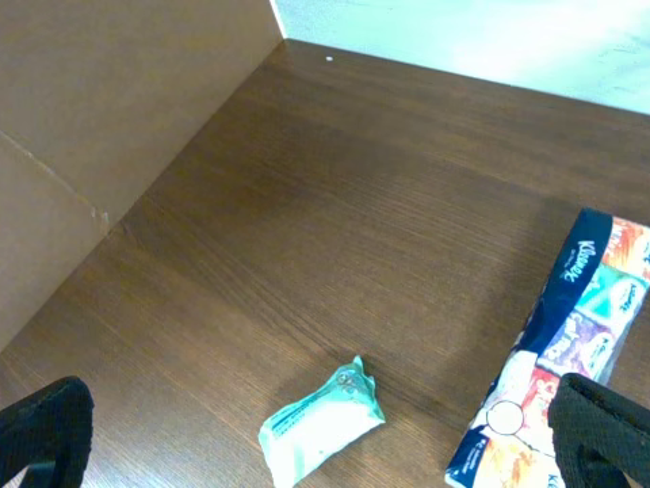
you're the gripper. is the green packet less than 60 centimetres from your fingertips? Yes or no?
Yes.

